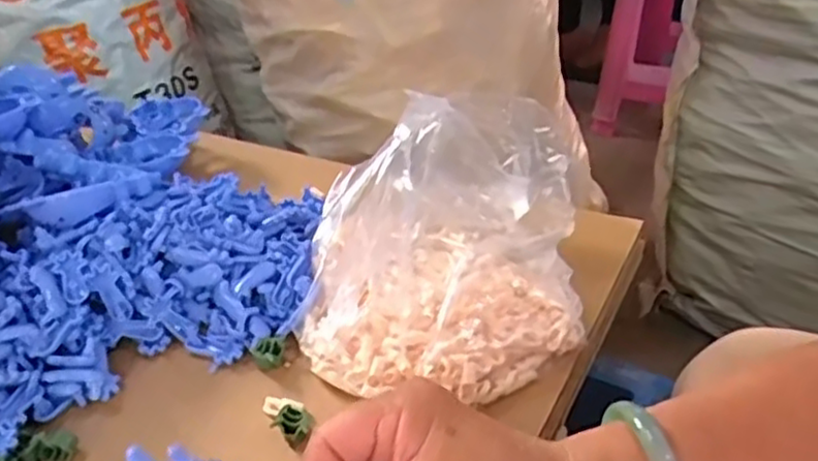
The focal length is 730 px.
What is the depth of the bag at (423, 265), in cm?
46.9
